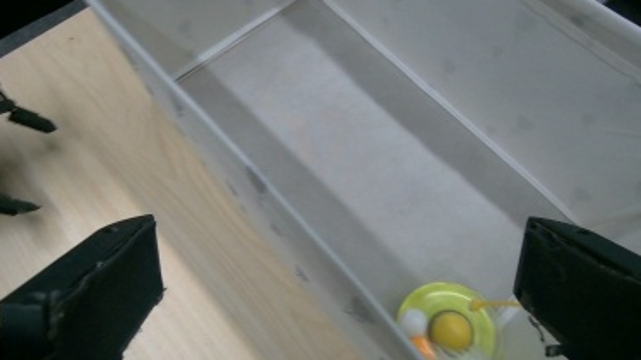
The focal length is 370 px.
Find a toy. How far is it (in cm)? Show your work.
Location: (449, 330)
Edge pixels: (429, 330), (472, 330)
Span in the image = 472 - 429 = 43 px
Actual span ≈ 3.5 cm
Distance = focal length * actual span / span in the image = 370 * 3.5 / 43 = 30.1 cm
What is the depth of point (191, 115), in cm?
25.5
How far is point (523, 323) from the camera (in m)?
0.36
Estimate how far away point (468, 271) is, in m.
0.39
